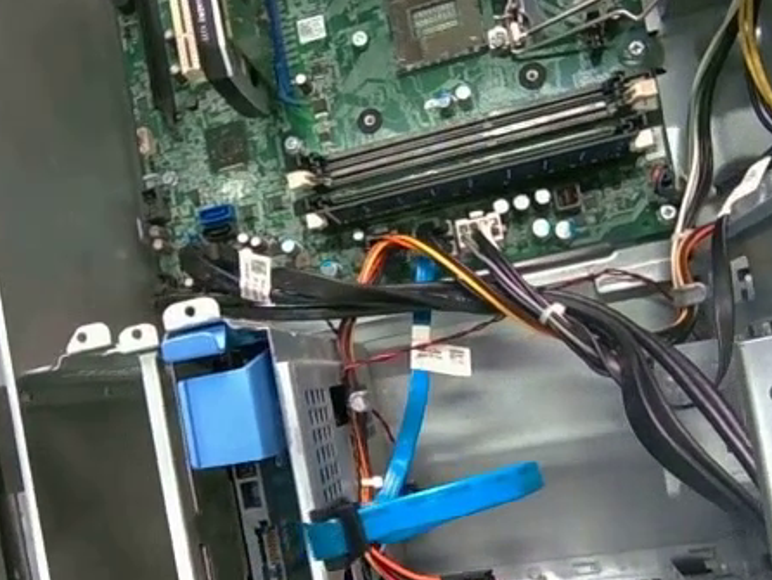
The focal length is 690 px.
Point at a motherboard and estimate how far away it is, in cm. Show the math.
Position in the image: (328, 104)
Opposite edges: (137, 123), (660, 123)
Span in the image = 660 - 137 = 523 px
True span: about 24.8 cm
Depth = focal length * true span / span in the image = 690 * 24.8 / 523 = 32.7 cm
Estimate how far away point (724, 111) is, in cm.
29.3
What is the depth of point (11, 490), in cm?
20.1
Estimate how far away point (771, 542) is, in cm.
16.1
